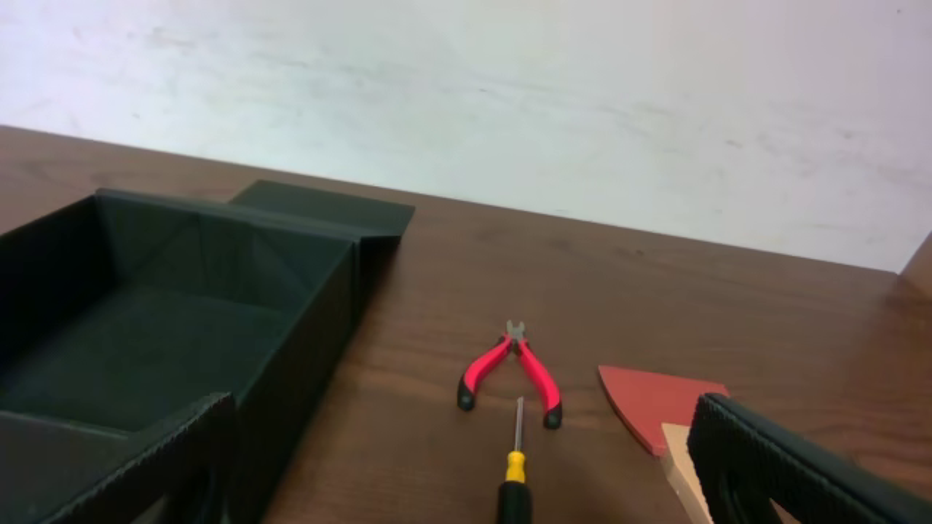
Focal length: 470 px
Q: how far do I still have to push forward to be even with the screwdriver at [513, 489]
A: 10.7cm.
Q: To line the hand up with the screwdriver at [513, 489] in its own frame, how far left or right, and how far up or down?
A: Move the gripper 2.7cm to the right and 14.7cm down.
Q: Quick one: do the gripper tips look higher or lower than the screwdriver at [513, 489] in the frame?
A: In the frame, the gripper tips appear higher than the screwdriver at [513, 489].
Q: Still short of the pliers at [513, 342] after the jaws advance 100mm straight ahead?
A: Yes.
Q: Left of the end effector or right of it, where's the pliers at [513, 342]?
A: I'm going with right.
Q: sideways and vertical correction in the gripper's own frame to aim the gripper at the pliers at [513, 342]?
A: To center the pliers at [513, 342] on the tool axis, the gripper moves 3.9cm to the right and 14.4cm down.
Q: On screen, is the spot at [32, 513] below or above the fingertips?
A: In the picture, the spot at [32, 513] is below the fingertips.
